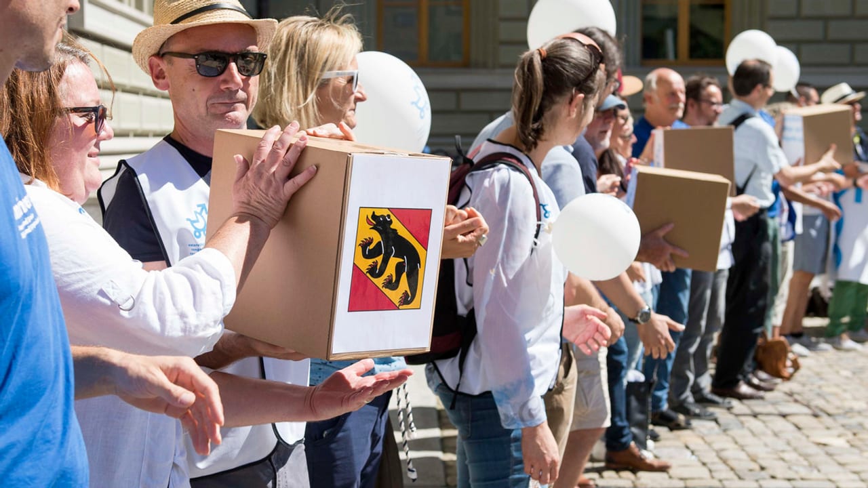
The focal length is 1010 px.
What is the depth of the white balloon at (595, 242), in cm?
308.6
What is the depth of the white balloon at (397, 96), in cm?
332.0
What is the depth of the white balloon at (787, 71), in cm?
830.5
